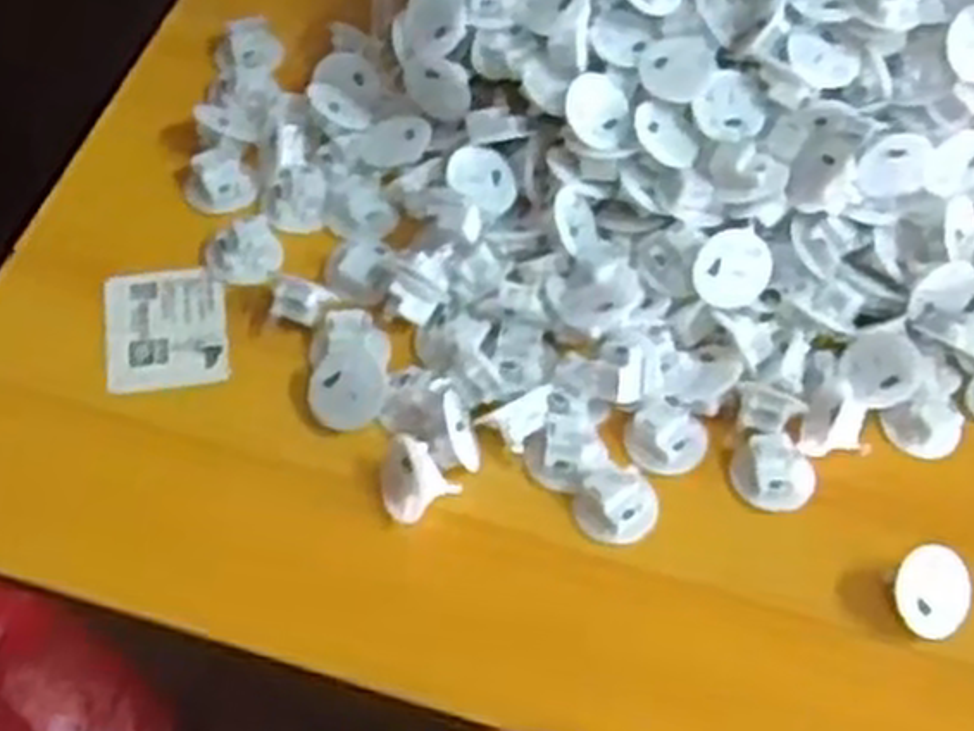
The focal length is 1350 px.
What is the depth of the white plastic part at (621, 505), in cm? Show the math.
Endpoints: (571, 506), (660, 506)
Actual span ≈ 3.5 cm
Span in pixels = 660 − 571 = 89 px
Depth = focal length × actual span ÷ span in pixels = 1350 × 3.5 ÷ 89 = 53.1 cm
